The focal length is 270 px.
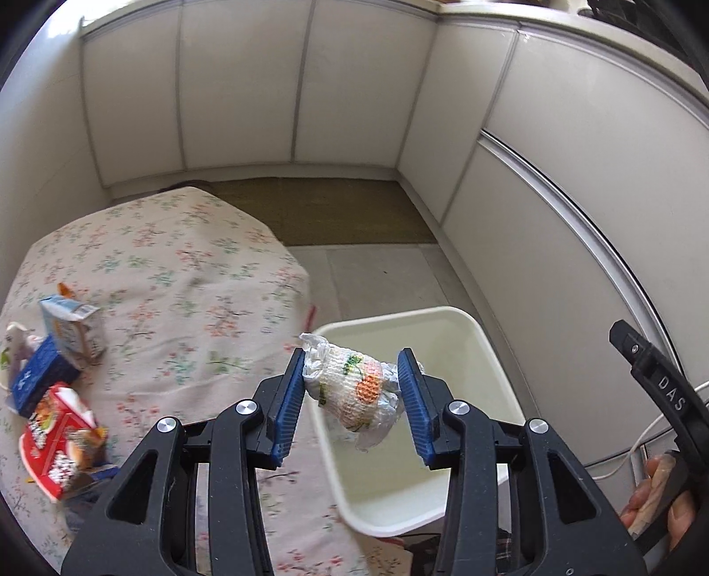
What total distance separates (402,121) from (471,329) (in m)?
0.83

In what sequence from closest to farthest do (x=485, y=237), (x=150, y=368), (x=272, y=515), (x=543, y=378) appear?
(x=272, y=515) → (x=150, y=368) → (x=543, y=378) → (x=485, y=237)

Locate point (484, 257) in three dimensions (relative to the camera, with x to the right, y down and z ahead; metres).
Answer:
(0.312, -0.078, 0.602)

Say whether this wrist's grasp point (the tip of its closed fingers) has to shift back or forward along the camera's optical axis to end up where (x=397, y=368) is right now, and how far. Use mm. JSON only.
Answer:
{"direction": "back", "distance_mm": 18}

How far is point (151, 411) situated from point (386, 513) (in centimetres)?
33.6

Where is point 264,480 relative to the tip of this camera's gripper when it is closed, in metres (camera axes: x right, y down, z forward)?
(-0.075, 0.125, 0.049)

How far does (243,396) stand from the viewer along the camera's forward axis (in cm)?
22.3

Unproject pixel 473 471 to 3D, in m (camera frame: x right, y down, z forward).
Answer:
(0.027, 0.041, 0.047)

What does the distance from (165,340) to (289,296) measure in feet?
0.51

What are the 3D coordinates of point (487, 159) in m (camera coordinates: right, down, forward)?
(0.313, -0.307, 0.533)

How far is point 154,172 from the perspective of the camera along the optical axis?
73.5 centimetres

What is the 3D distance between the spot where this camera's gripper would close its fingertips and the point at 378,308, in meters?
0.53

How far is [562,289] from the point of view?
0.39 metres

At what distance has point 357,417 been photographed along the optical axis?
98 mm

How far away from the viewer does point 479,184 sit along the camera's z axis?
1.903 feet

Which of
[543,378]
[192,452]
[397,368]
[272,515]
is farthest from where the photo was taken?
[543,378]

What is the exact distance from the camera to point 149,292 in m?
0.27

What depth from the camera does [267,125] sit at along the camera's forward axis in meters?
0.75

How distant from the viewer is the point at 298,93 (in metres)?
0.69

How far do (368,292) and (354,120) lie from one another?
60.3 cm

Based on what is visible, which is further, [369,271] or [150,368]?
[369,271]

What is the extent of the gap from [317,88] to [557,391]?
1021 mm

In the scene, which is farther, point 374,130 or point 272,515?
point 374,130

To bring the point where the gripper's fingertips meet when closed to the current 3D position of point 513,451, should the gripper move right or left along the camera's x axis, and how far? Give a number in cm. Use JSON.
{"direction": "right", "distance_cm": 4.6}

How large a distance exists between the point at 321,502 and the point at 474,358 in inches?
9.87

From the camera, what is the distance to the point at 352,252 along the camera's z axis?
76.3 centimetres

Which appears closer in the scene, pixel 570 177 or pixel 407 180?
pixel 570 177
